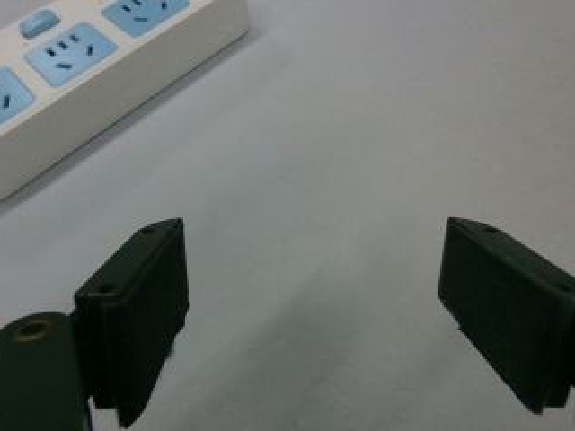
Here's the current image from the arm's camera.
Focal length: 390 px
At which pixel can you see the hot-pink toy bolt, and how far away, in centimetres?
Not in the image
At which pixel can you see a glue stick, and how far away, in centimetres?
No glue stick in this image
Locate a power strip and estimate the distance from the camera (centimetres).
column 56, row 81, 16.8 cm
How much distance separates the camera from the point at column 162, row 135? In centimetres, please.
18.8
